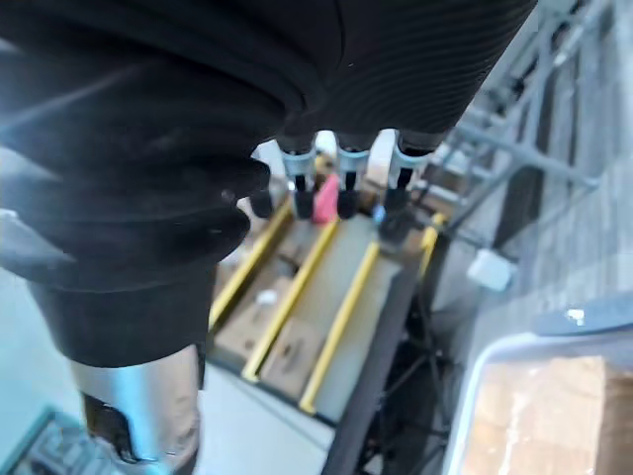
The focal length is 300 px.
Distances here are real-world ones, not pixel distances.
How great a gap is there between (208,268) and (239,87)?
44 mm

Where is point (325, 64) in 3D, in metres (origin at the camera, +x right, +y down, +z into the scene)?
(0.003, -0.034, 0.055)

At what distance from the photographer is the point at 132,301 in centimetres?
7.3

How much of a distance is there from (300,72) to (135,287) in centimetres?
5.3

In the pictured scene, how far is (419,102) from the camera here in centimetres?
7.1

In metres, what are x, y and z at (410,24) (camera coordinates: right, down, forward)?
(0.018, -0.039, 0.052)

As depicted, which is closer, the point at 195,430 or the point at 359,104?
the point at 359,104

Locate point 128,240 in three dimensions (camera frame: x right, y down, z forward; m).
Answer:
(-0.035, -0.002, 0.058)

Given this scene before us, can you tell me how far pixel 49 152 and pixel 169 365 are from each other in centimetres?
6.6

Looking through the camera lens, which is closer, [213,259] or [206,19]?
[206,19]

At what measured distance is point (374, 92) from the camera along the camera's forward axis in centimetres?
6.7

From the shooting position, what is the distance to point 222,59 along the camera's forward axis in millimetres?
42

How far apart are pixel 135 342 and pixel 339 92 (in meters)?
0.081

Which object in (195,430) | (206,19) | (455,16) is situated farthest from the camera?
(195,430)

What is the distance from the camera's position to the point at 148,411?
3.61 inches

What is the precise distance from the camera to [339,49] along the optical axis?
5.3cm

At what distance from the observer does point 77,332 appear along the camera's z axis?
74 millimetres

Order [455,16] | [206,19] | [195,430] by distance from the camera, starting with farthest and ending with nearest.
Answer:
[195,430], [455,16], [206,19]

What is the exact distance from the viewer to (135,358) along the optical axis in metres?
0.083

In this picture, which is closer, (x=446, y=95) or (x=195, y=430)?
(x=446, y=95)

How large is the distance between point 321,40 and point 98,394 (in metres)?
0.106

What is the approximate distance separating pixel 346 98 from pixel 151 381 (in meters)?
0.093

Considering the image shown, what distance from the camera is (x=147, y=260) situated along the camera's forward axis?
0.061m
